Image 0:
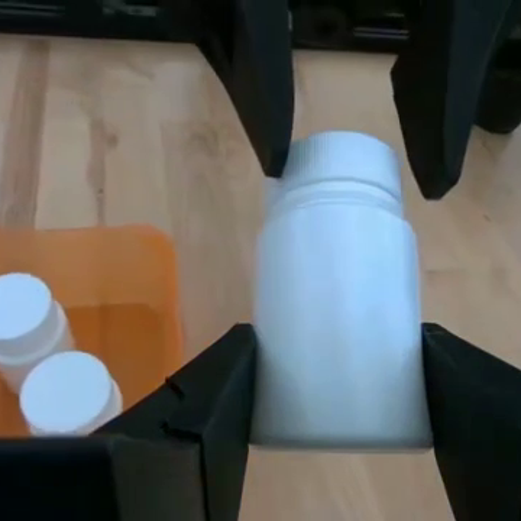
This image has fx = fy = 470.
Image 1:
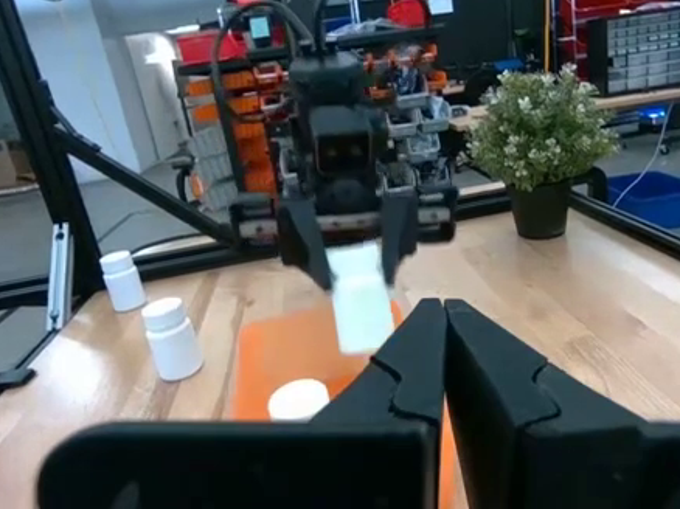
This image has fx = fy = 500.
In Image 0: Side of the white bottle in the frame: right.
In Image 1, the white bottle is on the left.
